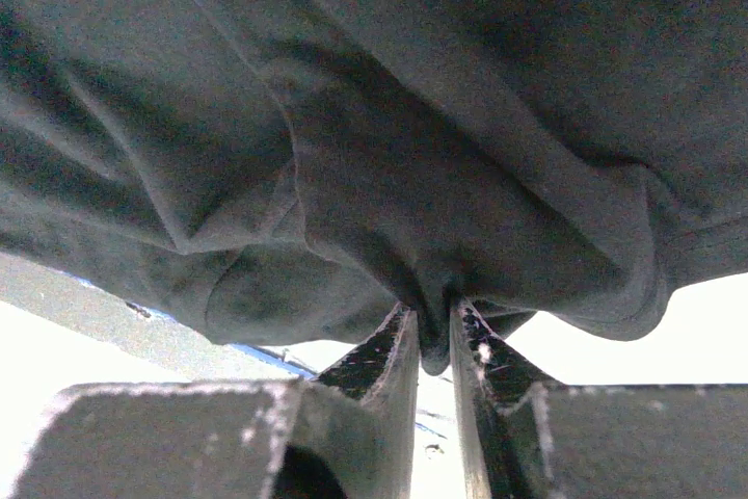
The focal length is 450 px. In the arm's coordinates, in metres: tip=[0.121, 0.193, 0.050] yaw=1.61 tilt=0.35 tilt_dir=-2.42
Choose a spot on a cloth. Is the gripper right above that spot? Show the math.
Cloth: at (428, 177)
Going straight down, the gripper lands at: (456, 239)
Offset right in the image ≈ -0.007 m
Offset up in the image ≈ 0.033 m
Image right, in the arm's axes = (cos(yaw), sin(yaw)) = (cos(1.61), sin(1.61)) = (-0.039, 0.999)
Image up, in the arm's axes = (-sin(yaw), cos(yaw)) = (-0.999, -0.039)
Move = offset right × image right + offset up × image up = -0.007 × (-0.039, 0.999) + 0.033 × (-0.999, -0.039) = (-0.033, -0.008) m
New position = tip + move = (0.121, 0.193) + (-0.033, -0.008) = (0.088, 0.185) m
Distance to move = √((-0.033)² + (-0.008)²) = 0.034 m
Lined up (within 0.02 m)? 0.034 ≥ 0.02, so no
